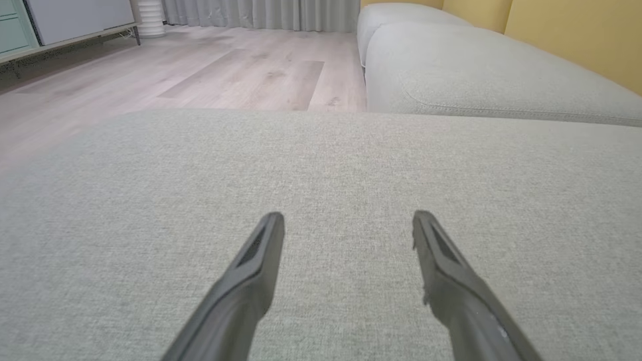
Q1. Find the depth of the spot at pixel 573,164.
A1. 0.279 m

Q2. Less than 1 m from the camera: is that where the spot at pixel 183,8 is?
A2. nope

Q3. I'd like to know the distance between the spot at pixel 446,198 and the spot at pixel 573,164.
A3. 0.146 m

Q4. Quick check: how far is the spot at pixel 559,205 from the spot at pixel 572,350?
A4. 0.121 m

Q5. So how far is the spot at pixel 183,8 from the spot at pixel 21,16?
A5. 2.038 m

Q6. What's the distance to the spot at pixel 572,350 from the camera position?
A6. 0.142 m

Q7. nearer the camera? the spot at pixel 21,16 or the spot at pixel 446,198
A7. the spot at pixel 446,198

